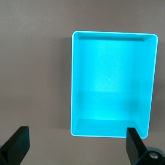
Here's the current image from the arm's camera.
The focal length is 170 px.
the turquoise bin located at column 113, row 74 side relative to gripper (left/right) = Right.
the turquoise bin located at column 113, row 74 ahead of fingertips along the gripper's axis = 41.0 cm.
